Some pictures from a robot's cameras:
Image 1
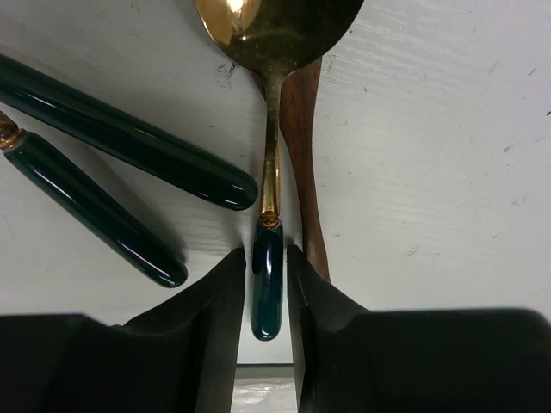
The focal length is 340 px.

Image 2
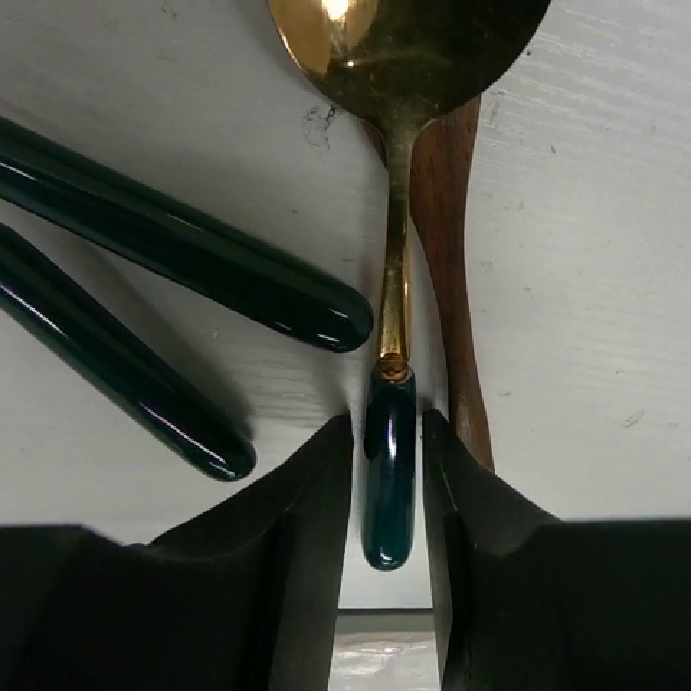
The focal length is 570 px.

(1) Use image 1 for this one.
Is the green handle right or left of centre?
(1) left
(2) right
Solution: 1
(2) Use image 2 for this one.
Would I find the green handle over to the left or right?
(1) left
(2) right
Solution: 1
